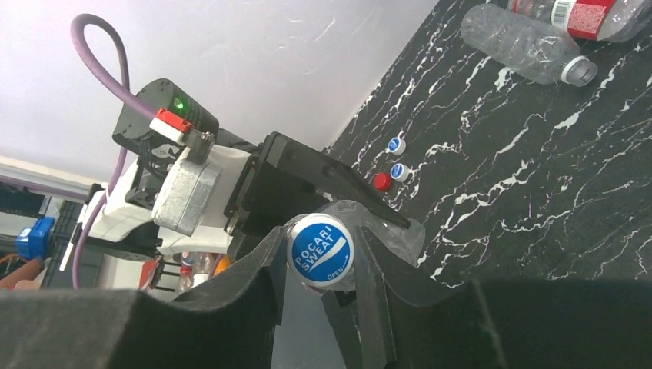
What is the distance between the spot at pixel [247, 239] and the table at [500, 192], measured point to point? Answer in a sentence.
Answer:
As the crow flies, the spot at pixel [247, 239] to the table at [500, 192] is 36.0cm.
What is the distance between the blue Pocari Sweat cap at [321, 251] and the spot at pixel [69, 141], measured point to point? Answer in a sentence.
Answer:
As the crow flies, the blue Pocari Sweat cap at [321, 251] to the spot at pixel [69, 141] is 79.9cm.
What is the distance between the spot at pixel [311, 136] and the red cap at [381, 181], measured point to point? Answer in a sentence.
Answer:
As the crow flies, the spot at pixel [311, 136] to the red cap at [381, 181] is 30.2cm.
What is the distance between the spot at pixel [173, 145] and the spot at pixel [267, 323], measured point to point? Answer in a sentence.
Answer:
As the crow flies, the spot at pixel [173, 145] to the spot at pixel [267, 323] is 20.3cm.
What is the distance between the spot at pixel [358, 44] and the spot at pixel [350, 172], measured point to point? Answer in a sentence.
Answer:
As the crow flies, the spot at pixel [358, 44] to the spot at pixel [350, 172] is 54.0cm.
